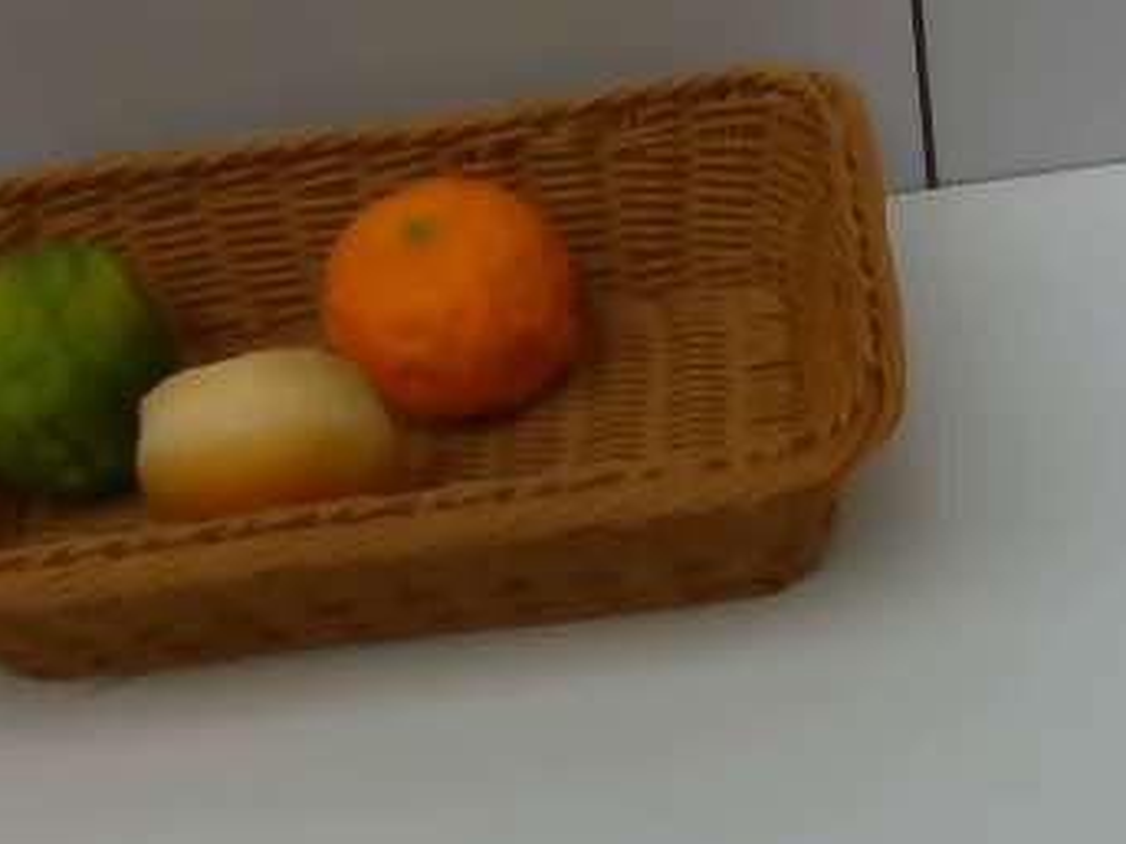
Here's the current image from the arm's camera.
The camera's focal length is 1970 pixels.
The peach-like fruit has a width of 4.1 centimeters.
Taking its longest dimension, the peach-like fruit measures about 6.3 centimeters.
The depth of the peach-like fruit is 50.5 centimeters.
Taking depth into account, the peach-like fruit located at (264, 431) and the tan basket located at (438, 563) are 5.4 centimeters apart.
The tan basket lies at roughly 50.9 centimeters from the camera.
